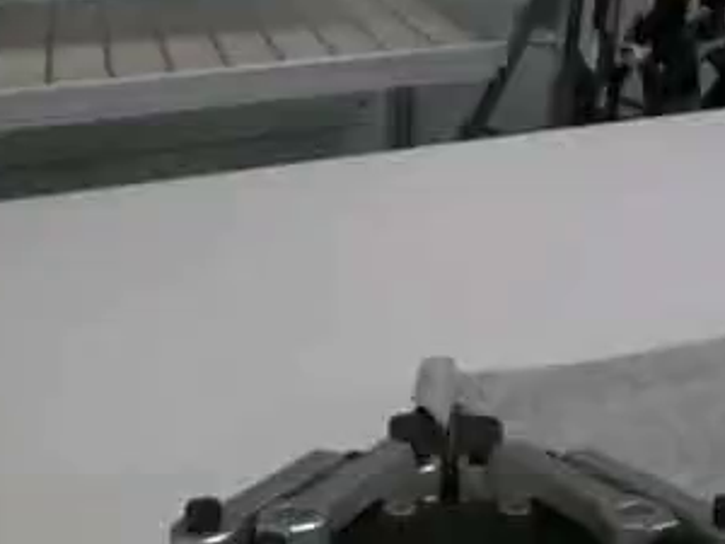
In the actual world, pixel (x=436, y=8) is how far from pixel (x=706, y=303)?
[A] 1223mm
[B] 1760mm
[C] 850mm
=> C
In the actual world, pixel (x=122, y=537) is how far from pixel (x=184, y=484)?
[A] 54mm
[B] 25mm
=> B
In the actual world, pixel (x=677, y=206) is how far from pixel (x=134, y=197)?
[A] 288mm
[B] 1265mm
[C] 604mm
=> A
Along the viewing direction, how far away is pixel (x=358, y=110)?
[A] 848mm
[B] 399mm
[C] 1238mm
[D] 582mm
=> C
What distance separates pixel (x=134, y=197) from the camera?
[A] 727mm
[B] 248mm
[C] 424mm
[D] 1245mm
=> C
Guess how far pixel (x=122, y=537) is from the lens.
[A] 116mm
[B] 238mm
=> B
